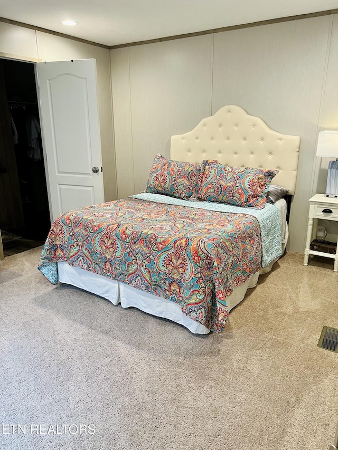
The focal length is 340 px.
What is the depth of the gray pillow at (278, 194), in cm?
357.8
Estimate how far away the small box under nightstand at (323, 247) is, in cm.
353.7
